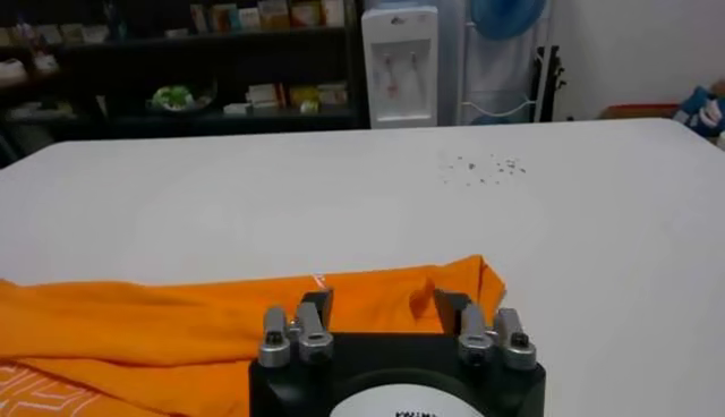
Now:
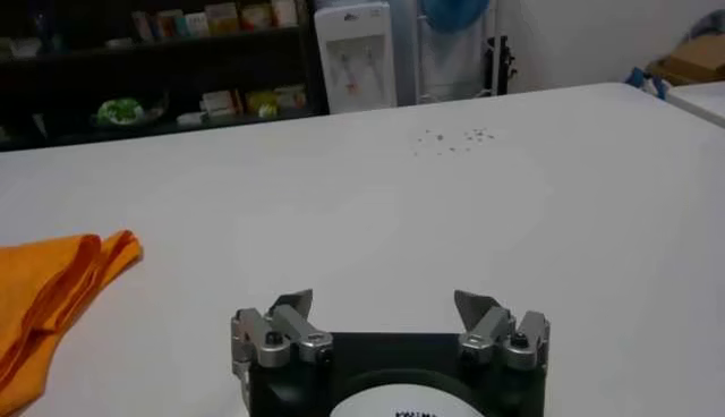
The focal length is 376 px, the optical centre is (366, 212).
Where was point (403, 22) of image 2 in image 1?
[451, 26]
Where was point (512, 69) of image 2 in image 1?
[561, 81]
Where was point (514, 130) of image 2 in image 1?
[547, 164]
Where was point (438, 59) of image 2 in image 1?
[484, 65]
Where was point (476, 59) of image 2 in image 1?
[524, 67]
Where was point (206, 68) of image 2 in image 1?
[254, 61]
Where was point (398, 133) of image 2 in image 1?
[429, 155]
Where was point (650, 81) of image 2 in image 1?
[715, 102]
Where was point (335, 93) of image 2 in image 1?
[376, 96]
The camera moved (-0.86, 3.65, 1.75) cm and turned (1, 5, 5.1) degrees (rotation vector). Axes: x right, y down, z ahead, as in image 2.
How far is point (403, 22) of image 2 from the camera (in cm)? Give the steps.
Match in image 1: (451, 26)
Lens distortion: small
Corrected for the turn = (451, 26) rotated by (-1, -5, -5.1) degrees = (400, 31)
Shift in y = 31 - 22 = 9 px, too small to triangulate
Estimated depth ≈ 175.6 cm
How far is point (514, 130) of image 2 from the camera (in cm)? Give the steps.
Match in image 1: (547, 164)
Lens distortion: small
Corrected for the turn = (547, 164) rotated by (-1, -5, -5.1) degrees = (503, 158)
Shift in y = 158 - 130 = 28 px
Pixels from centre = 158 - 212 = -54 px
Depth = (focal length * move down - pixels from centre * move ahead) / shift = (376 * 3.65 - (-54) * 1.75) / 28 = (1372.4 - (-94.5)) / 28 = 1466.9 / 28 = 52.4 cm
